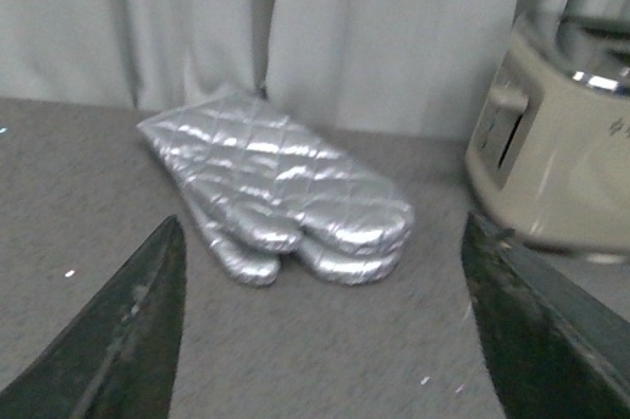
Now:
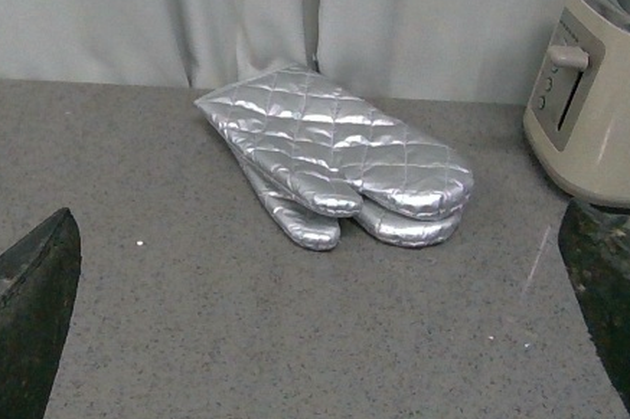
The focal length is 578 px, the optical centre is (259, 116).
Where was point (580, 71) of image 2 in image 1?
[519, 112]
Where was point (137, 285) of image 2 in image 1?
[63, 320]
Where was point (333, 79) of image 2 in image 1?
[280, 108]
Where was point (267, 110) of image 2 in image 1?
[211, 137]
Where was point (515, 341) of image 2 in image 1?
[448, 385]
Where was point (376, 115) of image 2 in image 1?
[322, 147]
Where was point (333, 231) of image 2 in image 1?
[272, 266]
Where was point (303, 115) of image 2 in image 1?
[248, 144]
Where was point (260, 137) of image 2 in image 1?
[202, 165]
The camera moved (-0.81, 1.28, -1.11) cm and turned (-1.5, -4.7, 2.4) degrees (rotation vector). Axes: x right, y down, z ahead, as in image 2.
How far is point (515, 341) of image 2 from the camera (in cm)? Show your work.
Same point in image 1: (448, 385)
Lens distortion: small
With the camera's turn undone = (448, 385) rotated by (1.5, 4.7, -2.4) degrees = (511, 366)
Shift in y = 366 - 341 = 25 px
Pixels from centre = 366 - 116 = 250 px
Depth = (focal length · move down - pixels from centre · move ahead) / shift = (578 · 1.28 - 250 · (-1.11)) / 25 = (739.84 - (-277.5)) / 25 = 1017.34 / 25 = 40.7 cm
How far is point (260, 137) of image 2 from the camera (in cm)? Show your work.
Same point in image 1: (202, 165)
Lens distortion: small
With the camera's turn undone = (202, 165) rotated by (1.5, 4.7, -2.4) degrees = (251, 151)
Shift in y = 151 - 137 = 14 px
Pixels from centre = 151 - 116 = 35 px
Depth = (focal length · move down - pixels from centre · move ahead) / shift = (578 · 1.28 - 35 · (-1.11)) / 14 = (739.84 - (-38.85)) / 14 = 778.69 / 14 = 55.6 cm
